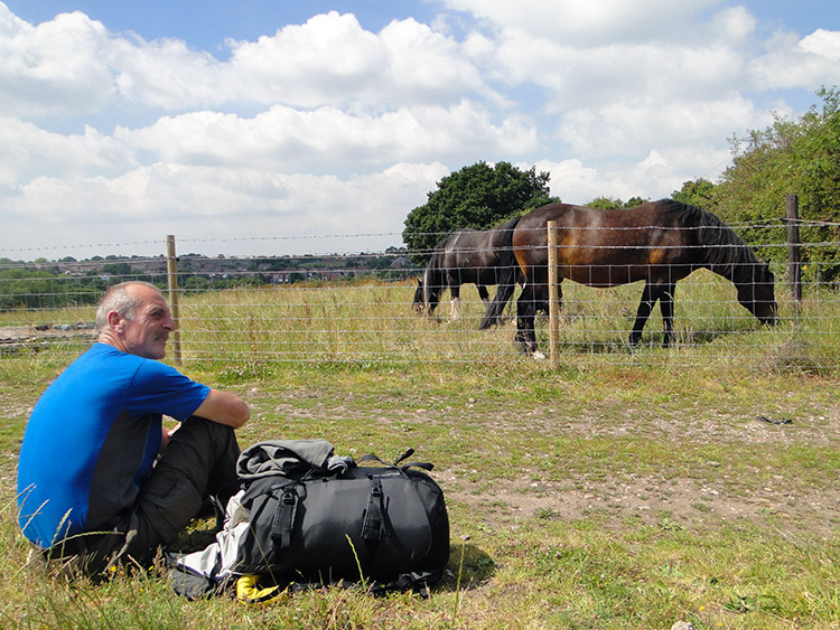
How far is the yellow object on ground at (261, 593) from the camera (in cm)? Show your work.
Edges: (234, 589), (288, 589)
Physical size ≈ 21.9 cm
Size in pixels = 288 - 234 = 54 px
Focal length ≈ 570 px
Depth = focal length · physical size / size in pixels = 570 · 21.9 / 54 = 231.2 cm
